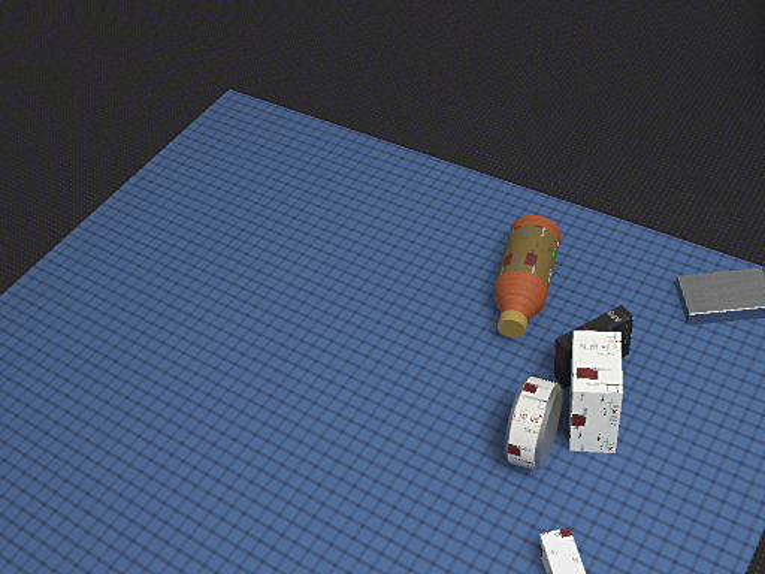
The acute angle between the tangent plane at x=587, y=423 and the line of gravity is 0 deg.
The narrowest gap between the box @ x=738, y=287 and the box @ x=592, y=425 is 4.8 inches.
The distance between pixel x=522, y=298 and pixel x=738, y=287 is 9.3 inches.
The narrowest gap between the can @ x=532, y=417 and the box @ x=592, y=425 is 0.3 inches.
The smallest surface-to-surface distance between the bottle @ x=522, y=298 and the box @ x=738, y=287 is 5.2 inches.
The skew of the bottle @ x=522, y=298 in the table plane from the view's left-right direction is 74 deg.
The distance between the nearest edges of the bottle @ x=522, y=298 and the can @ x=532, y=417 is 3.2 inches.
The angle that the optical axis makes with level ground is 48 deg.
